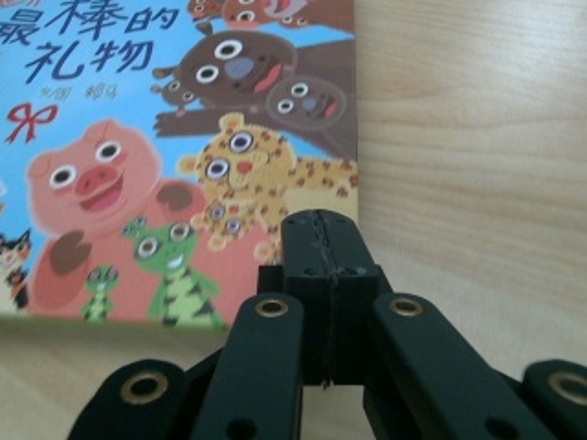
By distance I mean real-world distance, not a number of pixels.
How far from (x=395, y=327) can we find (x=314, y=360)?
0.019 metres

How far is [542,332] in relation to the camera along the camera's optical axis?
0.119 m

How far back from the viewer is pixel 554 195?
0.141m

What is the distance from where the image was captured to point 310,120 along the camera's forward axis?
5.73 inches

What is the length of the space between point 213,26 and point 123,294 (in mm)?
127

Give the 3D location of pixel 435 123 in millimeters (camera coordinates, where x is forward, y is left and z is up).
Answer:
(163, -58, 39)

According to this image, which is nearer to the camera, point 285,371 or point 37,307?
point 285,371

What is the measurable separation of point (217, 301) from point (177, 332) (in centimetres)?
3.6

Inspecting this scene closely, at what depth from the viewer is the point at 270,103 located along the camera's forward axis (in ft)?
0.496

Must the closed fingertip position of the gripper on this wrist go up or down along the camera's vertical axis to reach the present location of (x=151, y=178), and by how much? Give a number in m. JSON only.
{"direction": "up", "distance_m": 0.021}

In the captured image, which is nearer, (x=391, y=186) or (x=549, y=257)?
(x=549, y=257)

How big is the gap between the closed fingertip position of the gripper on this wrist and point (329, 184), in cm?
1.8

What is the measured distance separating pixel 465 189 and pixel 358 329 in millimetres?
93

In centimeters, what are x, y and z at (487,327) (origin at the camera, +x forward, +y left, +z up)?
(12.2, -5.8, -3.2)

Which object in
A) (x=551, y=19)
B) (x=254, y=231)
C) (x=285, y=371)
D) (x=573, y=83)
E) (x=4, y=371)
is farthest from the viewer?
(x=551, y=19)

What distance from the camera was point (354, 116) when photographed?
0.139 metres

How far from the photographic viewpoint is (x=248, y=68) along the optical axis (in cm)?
16.2

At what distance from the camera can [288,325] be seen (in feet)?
0.214

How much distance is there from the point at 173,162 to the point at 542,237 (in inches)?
5.05

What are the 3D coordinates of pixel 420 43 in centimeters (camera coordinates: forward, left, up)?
(18.9, -6.0, 8.4)

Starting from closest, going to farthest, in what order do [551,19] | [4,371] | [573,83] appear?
[4,371]
[573,83]
[551,19]

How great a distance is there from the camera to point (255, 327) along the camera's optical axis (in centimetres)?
6.4

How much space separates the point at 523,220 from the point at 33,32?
23.5cm

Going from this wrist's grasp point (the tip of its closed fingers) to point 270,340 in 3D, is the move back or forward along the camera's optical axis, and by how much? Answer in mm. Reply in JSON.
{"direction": "back", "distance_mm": 51}

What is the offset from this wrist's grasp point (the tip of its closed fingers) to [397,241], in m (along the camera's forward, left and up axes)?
(0.027, -0.030, -0.001)

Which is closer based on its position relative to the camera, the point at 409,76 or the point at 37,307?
the point at 37,307

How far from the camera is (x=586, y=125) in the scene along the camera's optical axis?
0.507 ft
